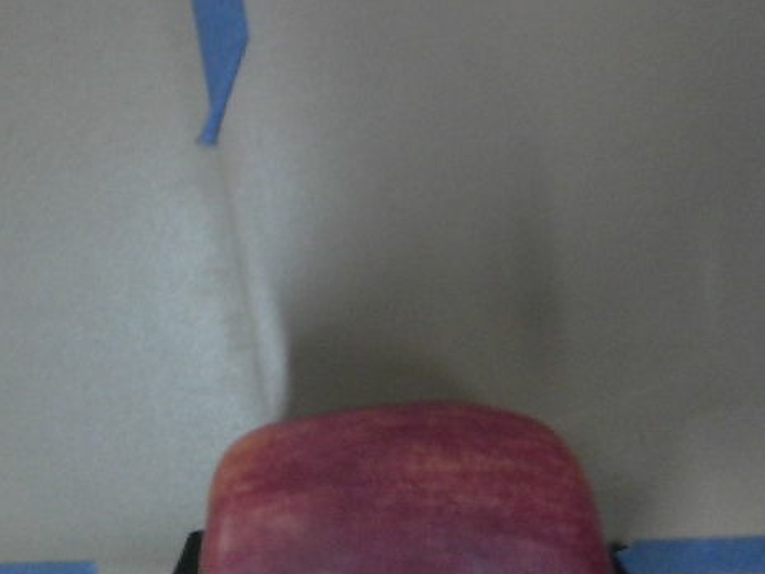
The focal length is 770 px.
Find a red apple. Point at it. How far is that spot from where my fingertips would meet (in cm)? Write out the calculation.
Where the fingertips would meet: at (389, 563), depth ≈ 16.0 cm
Red apple: at (408, 543), depth ≈ 13.8 cm
Ahead = object depth − fingertip depth = 13.8 − 16.0 = -2.2 cm
Right of the fingertips ≈ 0.2 cm
Down from the fingertips ≈ -1.1 cm
Distance = √(ahead² + right² + down²) = √((-2.2)² + 0.2² + (-1.1)²) = 2.5 cm
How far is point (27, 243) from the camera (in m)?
0.165
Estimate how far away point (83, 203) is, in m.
0.160
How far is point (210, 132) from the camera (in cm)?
15.1
